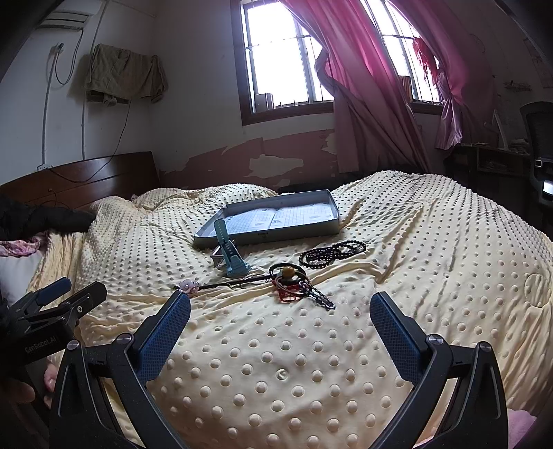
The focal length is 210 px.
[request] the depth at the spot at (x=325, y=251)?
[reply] 13.9 inches.
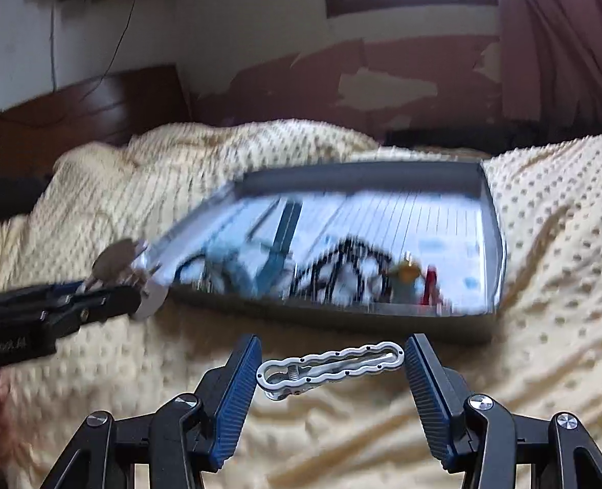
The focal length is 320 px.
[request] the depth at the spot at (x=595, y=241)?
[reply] 7.2 inches.
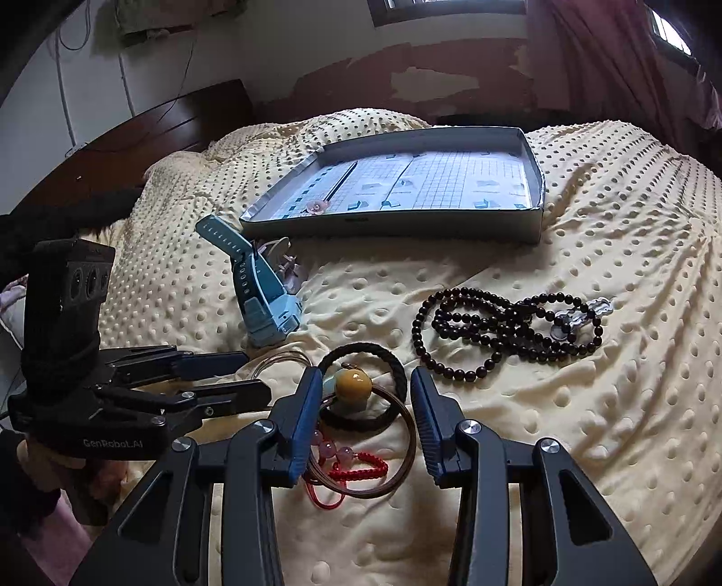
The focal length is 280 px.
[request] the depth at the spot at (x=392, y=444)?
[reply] 4.5 inches.
